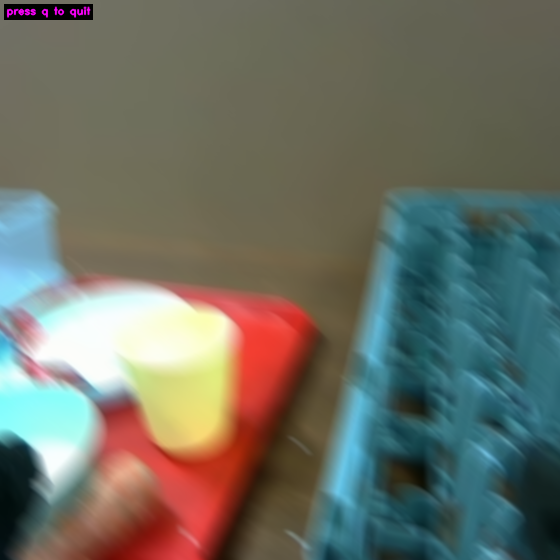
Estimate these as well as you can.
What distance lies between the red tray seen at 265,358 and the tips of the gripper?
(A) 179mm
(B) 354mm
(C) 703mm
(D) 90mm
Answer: (B) 354mm
